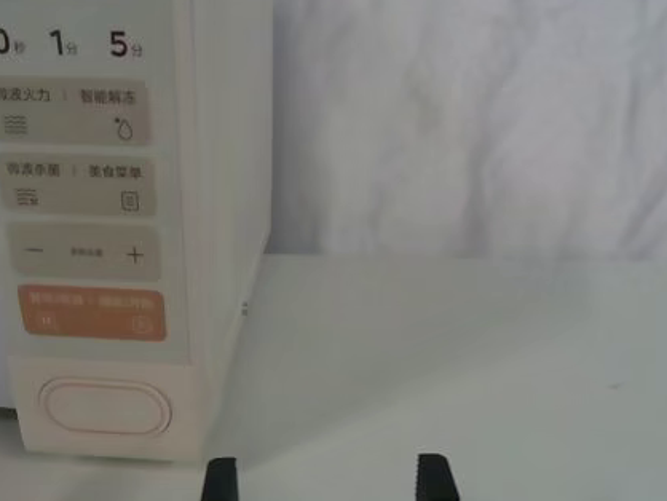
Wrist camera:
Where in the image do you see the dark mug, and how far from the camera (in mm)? I can't spot any dark mug.
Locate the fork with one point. I don't see the fork anywhere in the frame.
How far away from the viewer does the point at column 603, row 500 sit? 289 mm
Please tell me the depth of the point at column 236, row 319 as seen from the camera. 359 mm
